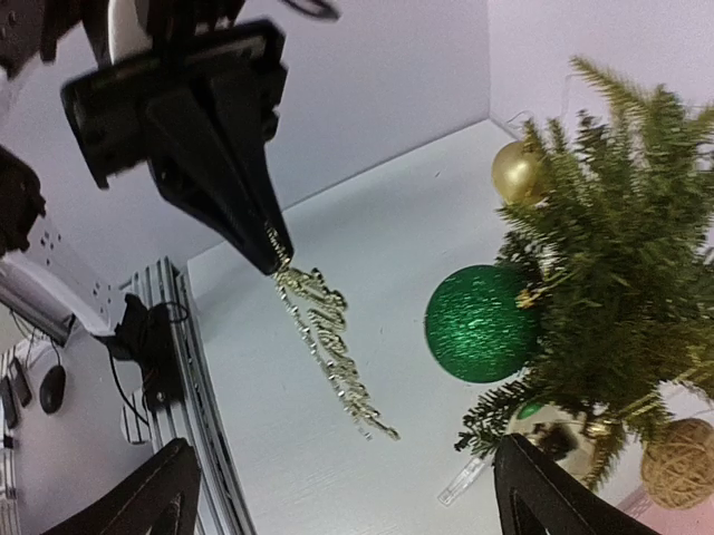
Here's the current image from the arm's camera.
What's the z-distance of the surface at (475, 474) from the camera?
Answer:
The surface at (475, 474) sits about 40.3 centimetres away.
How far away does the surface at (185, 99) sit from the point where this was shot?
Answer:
That's 12.2 centimetres.
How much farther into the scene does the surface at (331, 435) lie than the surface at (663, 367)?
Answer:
31.9 centimetres farther.
